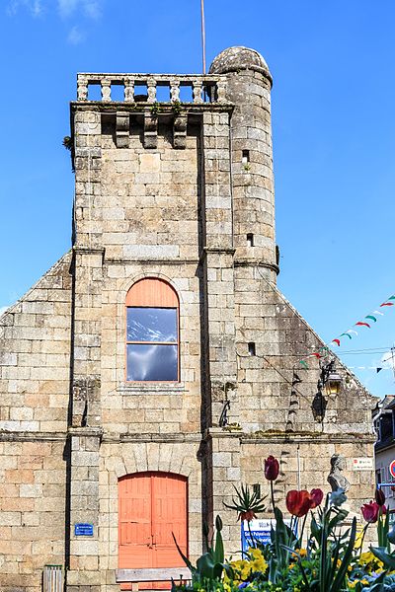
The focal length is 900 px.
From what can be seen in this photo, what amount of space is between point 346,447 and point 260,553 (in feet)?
37.0

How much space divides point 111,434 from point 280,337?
389 cm

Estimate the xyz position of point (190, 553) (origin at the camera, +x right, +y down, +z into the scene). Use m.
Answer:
(-0.14, 4.78, 16.64)

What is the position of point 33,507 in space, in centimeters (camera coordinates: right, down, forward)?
(-302, 390, 1648)

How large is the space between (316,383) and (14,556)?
6594 millimetres

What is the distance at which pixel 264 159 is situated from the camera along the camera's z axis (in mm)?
19500

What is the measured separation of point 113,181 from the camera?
60.1ft

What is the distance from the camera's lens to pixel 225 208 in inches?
712

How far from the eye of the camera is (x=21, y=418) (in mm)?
16938

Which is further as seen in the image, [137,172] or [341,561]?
[137,172]

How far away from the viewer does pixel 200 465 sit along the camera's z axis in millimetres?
17078

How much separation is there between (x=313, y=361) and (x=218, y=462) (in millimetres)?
2929

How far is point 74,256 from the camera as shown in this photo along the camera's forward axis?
17703 millimetres

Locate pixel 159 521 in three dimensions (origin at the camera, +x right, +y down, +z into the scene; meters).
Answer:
(-0.71, 4.21, 16.72)

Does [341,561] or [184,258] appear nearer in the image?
[341,561]

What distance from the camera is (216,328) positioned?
1745cm

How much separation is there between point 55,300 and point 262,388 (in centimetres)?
441

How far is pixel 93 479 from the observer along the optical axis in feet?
53.7

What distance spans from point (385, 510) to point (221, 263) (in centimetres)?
1133

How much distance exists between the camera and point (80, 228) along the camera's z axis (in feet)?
58.2

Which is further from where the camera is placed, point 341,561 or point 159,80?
point 159,80
